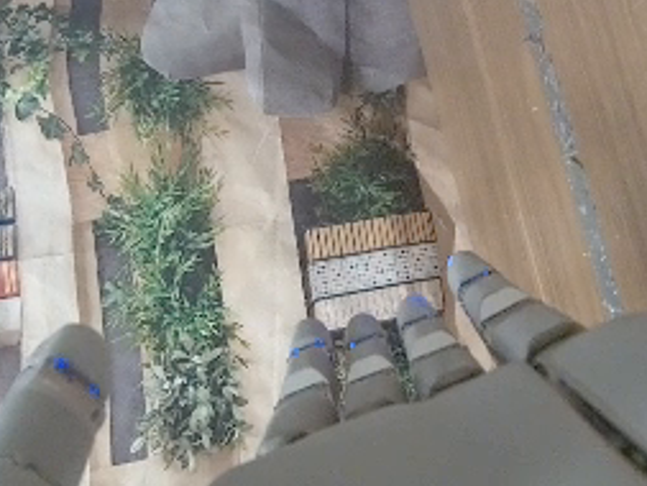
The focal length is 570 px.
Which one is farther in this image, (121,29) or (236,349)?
(121,29)

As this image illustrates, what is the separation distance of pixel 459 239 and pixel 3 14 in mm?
478

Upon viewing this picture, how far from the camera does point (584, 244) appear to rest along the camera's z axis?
27.4 centimetres

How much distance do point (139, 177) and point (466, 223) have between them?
0.989 feet

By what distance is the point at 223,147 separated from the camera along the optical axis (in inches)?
20.77

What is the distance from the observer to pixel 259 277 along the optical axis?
0.51 meters

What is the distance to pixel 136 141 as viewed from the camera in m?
0.54

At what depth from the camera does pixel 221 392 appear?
50.3 cm

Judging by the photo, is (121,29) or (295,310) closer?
(295,310)

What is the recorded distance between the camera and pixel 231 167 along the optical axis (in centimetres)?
52.5

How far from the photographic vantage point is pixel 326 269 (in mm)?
511

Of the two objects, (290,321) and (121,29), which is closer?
(290,321)

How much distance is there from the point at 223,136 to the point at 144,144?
2.88 inches

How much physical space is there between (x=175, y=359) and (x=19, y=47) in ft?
1.01

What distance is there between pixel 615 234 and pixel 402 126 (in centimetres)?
31.4

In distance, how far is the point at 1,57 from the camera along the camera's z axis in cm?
55.5

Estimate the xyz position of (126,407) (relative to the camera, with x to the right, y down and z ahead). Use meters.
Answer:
(-0.173, 0.135, 0.512)

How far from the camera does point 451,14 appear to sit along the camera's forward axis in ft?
1.36

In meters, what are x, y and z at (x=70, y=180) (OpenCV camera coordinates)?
(-0.231, -0.052, 0.542)

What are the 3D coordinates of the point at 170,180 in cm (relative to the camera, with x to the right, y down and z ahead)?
(-13.8, -5.1, 53.0)

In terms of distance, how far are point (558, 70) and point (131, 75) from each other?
0.41 m
